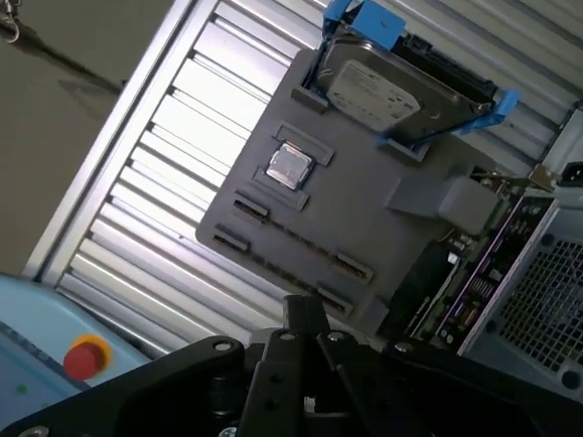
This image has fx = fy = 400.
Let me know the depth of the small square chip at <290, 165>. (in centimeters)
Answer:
36.0 cm.
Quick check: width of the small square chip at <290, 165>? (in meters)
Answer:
0.035 m.
